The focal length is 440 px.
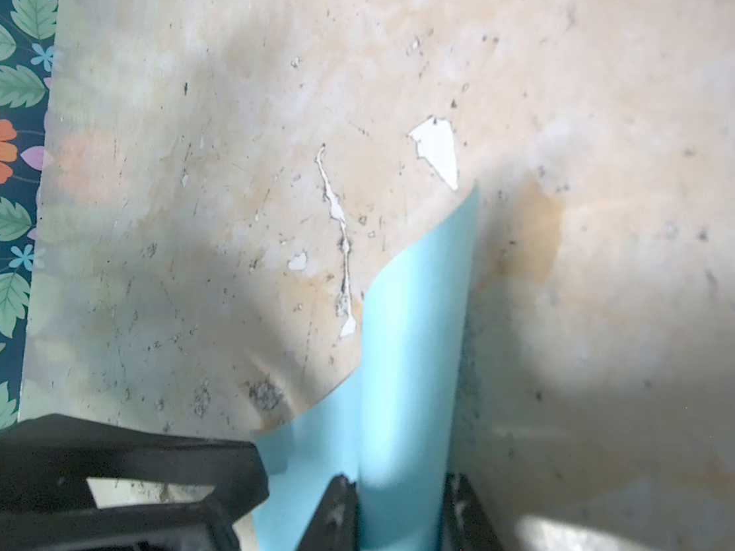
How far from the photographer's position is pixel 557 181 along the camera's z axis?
0.269 ft

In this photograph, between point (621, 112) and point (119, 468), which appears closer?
point (621, 112)

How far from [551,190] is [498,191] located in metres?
0.01

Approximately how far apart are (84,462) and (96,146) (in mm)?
305

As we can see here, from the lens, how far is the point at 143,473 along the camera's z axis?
5.16 inches

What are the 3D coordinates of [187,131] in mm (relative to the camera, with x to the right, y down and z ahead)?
(-88, -67, 217)

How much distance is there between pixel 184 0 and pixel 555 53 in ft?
0.71

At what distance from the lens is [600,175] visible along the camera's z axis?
77 millimetres

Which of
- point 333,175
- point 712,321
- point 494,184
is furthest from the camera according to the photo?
point 333,175

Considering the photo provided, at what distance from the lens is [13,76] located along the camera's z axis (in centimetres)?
58.7

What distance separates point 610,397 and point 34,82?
76.4cm

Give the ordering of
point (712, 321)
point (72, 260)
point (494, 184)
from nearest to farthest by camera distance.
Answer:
point (712, 321)
point (494, 184)
point (72, 260)

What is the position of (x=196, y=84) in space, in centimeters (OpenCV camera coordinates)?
(-8.1, -8.6, 21.1)

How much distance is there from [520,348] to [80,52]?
1.693 ft

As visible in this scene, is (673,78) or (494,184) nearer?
(673,78)

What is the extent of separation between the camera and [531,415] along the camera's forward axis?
86 millimetres

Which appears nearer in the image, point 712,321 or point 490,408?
point 712,321

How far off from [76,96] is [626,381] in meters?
0.51

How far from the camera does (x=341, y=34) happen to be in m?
0.13

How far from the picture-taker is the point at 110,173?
0.32m

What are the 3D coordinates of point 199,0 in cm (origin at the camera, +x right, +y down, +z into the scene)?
(-8.2, -12.6, 21.2)

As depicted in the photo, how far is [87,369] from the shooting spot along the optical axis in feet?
1.12

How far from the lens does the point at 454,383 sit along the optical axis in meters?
0.09
